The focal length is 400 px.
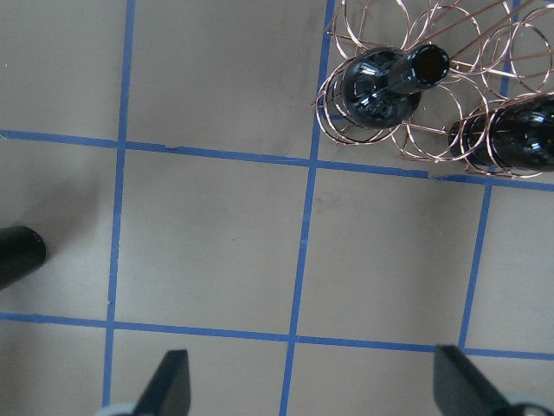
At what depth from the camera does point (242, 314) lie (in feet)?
1.775

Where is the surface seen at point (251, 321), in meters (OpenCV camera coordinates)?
(-0.037, 0.152, 0.543)

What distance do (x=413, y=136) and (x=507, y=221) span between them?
0.174 metres

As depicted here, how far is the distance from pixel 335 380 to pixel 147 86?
0.463 meters

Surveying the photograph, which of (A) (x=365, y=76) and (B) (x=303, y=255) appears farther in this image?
(B) (x=303, y=255)

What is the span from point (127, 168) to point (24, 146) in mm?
129

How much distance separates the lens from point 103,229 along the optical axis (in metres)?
0.519

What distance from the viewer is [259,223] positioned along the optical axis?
0.526 m

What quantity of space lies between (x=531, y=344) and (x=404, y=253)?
0.758 feet

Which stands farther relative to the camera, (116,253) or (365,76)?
(116,253)

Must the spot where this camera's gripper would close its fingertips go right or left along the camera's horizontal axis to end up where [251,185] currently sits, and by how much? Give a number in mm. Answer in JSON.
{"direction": "left", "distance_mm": 47}

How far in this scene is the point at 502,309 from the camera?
0.556 meters

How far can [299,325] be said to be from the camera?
546mm

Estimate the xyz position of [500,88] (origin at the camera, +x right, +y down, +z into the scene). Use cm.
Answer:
(28.6, -15.4, 51.7)

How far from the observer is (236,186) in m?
0.519

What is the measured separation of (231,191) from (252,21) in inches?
8.28

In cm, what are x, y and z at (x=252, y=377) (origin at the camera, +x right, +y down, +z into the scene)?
(-3.6, 23.2, 55.3)

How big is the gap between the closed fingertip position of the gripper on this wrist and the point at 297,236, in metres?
0.371

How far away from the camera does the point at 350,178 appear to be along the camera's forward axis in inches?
20.60

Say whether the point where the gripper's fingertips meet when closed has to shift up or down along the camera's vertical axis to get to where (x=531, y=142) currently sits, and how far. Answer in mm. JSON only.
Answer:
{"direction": "up", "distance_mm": 117}

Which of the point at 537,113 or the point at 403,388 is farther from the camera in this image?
the point at 403,388

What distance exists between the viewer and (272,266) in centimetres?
53.4

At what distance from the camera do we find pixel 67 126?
50.1 cm

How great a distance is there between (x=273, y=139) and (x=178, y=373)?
40.8cm

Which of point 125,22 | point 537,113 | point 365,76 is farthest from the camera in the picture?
point 125,22

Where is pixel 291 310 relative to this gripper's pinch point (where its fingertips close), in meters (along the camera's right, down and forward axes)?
(0.005, 0.080, 0.383)

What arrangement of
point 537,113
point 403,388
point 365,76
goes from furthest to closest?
1. point 403,388
2. point 537,113
3. point 365,76
